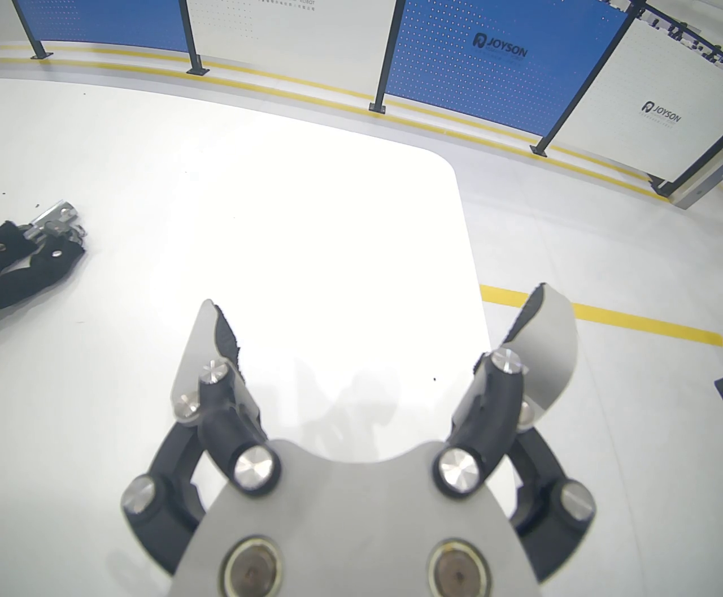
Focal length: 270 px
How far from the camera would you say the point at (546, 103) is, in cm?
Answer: 184.3
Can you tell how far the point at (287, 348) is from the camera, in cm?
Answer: 21.2
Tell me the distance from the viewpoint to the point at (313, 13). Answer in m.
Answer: 1.626
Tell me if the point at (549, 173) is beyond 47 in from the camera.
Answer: yes
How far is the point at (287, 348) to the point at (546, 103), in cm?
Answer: 253.9
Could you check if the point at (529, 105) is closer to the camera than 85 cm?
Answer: no
